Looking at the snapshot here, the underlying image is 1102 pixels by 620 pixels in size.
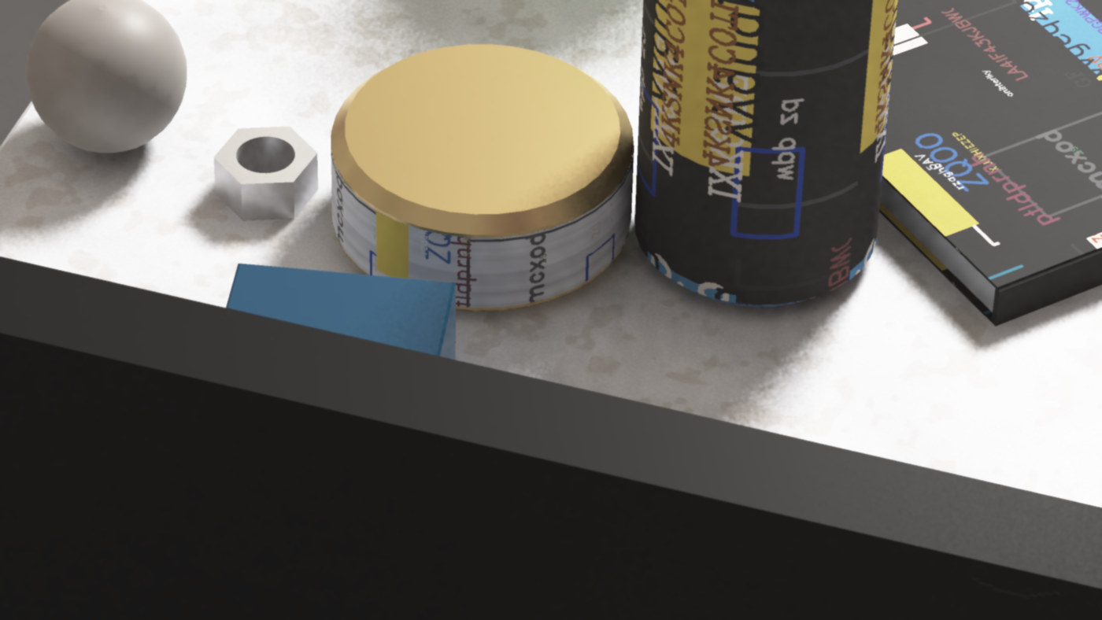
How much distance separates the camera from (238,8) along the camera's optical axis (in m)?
1.262

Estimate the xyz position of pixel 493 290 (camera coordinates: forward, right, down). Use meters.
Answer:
(1.147, -0.016, -0.005)

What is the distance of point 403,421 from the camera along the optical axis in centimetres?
74.2

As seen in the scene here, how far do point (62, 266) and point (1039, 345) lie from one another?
0.273m

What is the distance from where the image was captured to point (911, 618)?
0.731m

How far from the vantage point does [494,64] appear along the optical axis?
3.889 ft

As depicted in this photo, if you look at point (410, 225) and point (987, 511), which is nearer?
point (987, 511)

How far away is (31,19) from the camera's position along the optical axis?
282.8cm

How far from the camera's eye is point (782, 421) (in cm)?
112.5

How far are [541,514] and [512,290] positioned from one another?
40.6 centimetres

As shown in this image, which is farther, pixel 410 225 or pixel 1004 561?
pixel 410 225

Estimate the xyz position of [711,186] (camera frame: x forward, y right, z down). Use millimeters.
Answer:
(1130, 43, -33)

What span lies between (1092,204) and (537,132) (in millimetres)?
159

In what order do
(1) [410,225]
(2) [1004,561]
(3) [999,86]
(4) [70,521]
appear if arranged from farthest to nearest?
(3) [999,86] > (1) [410,225] > (4) [70,521] > (2) [1004,561]

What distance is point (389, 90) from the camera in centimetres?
117.6

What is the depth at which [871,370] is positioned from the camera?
3.745 ft

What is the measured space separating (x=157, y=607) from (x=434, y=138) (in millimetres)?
384
